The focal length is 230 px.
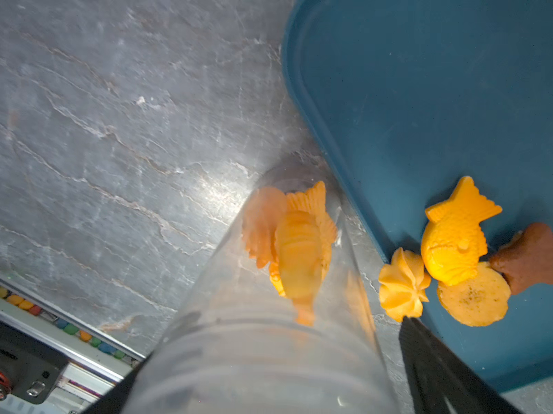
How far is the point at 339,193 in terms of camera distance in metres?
0.151

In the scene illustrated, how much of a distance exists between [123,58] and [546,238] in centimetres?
26.6

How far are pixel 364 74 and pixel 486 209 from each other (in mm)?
105

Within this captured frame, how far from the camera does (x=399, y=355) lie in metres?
0.194

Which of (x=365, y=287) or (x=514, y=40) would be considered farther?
(x=365, y=287)

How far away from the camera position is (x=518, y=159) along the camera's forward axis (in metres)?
0.125

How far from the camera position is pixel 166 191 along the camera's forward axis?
16.8cm

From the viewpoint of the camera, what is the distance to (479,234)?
0.129 m

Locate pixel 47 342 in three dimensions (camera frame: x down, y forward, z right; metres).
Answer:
(0.119, 0.246, -0.213)

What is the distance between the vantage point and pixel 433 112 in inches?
4.88

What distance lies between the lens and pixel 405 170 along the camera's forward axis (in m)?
0.138

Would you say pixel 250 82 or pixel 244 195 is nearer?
pixel 250 82

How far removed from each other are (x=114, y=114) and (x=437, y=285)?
24.6 cm

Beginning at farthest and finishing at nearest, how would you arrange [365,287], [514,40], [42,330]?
1. [42,330]
2. [365,287]
3. [514,40]

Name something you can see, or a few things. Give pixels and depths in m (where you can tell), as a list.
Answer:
- brown star (537, 254): 0.126 m
- clear jar (253, 341)
- fish cookie (454, 243): 0.131 m

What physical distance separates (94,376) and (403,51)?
0.373m

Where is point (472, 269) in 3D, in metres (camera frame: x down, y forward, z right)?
(0.036, 0.131, 0.120)

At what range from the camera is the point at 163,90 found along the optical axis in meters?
0.144
